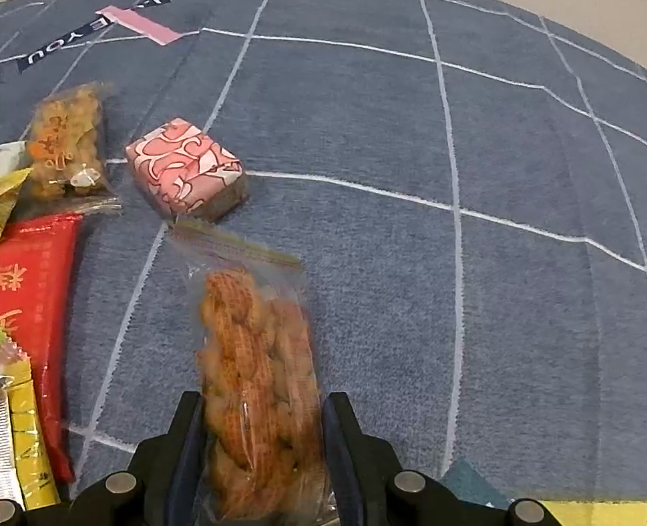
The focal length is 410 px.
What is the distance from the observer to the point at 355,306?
0.152 m

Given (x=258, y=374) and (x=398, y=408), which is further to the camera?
(x=398, y=408)

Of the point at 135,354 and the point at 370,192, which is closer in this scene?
the point at 135,354

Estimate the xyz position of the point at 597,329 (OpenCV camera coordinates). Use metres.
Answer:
(0.126, 0.026, 0.155)

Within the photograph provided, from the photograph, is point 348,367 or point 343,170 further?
point 343,170

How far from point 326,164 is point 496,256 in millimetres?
86

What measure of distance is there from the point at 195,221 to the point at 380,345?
0.082 metres

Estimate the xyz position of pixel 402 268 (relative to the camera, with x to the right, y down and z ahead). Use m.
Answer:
(0.031, 0.002, 0.162)

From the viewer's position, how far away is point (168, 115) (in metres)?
0.201

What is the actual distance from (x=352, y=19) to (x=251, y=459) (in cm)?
29.0

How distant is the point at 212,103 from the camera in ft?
0.677

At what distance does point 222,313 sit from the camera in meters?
0.108

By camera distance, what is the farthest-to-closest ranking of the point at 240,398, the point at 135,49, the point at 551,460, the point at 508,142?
the point at 135,49
the point at 508,142
the point at 551,460
the point at 240,398

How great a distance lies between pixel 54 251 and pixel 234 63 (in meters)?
0.157

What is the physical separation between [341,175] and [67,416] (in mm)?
152

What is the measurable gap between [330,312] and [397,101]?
13.3cm

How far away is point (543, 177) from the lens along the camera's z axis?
19.8 cm

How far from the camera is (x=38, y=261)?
0.437ft

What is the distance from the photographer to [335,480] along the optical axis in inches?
3.34

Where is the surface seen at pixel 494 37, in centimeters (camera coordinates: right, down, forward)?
(14.2, -18.2, 27.5)

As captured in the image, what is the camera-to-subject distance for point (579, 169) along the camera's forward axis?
0.206m

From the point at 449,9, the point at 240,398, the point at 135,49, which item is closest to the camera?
the point at 240,398

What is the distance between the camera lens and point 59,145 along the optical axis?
0.163 metres
